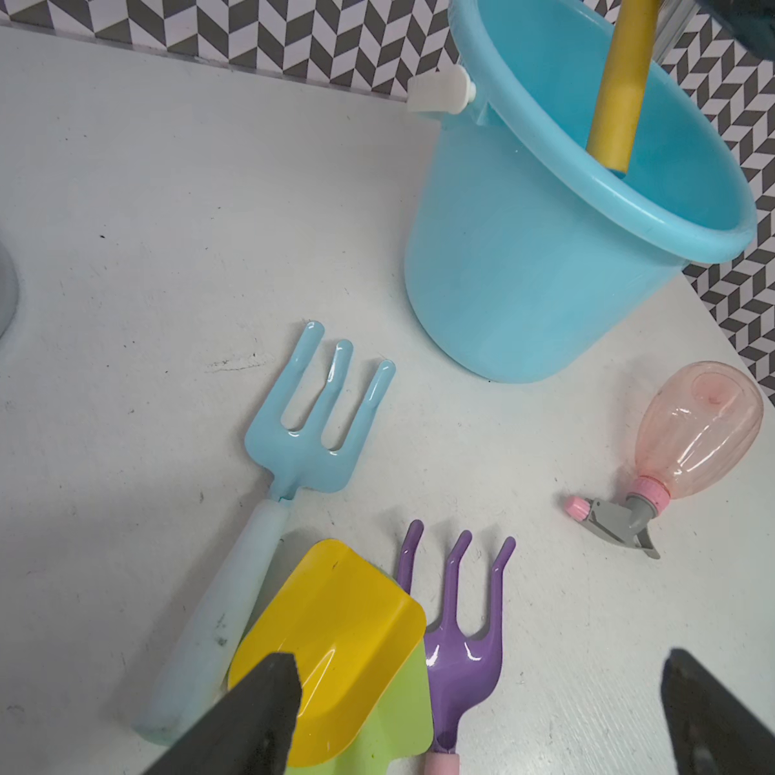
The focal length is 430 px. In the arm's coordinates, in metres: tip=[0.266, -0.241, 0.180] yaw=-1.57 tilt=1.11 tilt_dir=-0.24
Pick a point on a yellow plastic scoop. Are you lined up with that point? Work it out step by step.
Yellow plastic scoop: at (339, 617)
Spot straight below the gripper: (311, 687)
Offset right in the picture: about 0.007 m
Offset up in the picture: about 0.029 m
Picture right, in the arm's axes = (cos(yaw), sin(yaw)) = (cos(-1.57), sin(-1.57)) = (0.001, -1.000)
Picture up, in the arm's axes = (-sin(yaw), cos(yaw)) = (1.000, 0.001)
Move = offset right * picture right + offset up * picture up = 0.007 * (0.001, -1.000) + 0.029 * (1.000, 0.001) = (0.029, -0.007) m
New position = tip + move = (0.266, -0.241) + (0.029, -0.007) = (0.295, -0.248) m
Distance to move = sqrt(0.029^2 + (-0.007)^2) = 0.030 m
Lined up (within 0.02 m)? 0.030 >= 0.02, so no
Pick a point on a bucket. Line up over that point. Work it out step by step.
Bucket: at (546, 243)
Spot straight below the gripper: (311, 687)
Offset right in the picture: about 0.069 m
Offset up in the picture: about 0.196 m
Picture right, in the arm's axes = (cos(yaw), sin(yaw)) = (cos(-1.57), sin(-1.57)) = (0.001, -1.000)
Picture up, in the arm's axes = (-sin(yaw), cos(yaw)) = (1.000, 0.001)
Move = offset right * picture right + offset up * picture up = 0.069 * (0.001, -1.000) + 0.196 * (1.000, 0.001) = (0.196, -0.069) m
New position = tip + move = (0.266, -0.241) + (0.196, -0.069) = (0.462, -0.310) m
Distance to move = sqrt(0.196^2 + (-0.069)^2) = 0.208 m
Lined up before moving (within 0.02 m)? 0.208 >= 0.02, so no
